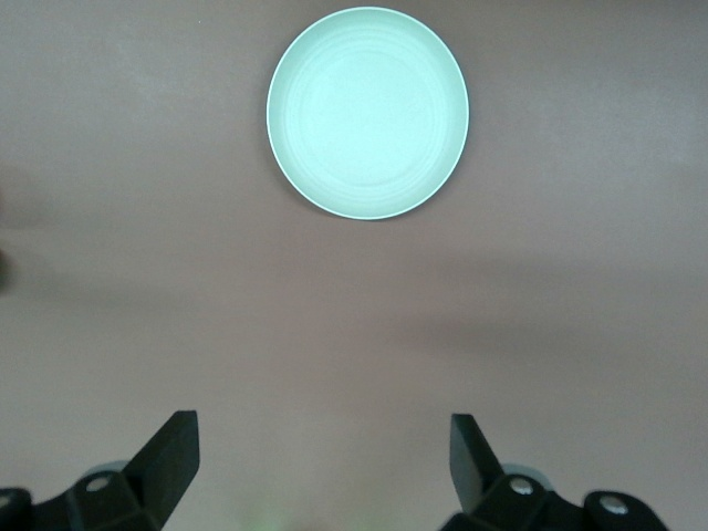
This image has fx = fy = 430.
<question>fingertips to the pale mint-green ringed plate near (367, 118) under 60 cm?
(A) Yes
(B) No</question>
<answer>(A) Yes</answer>
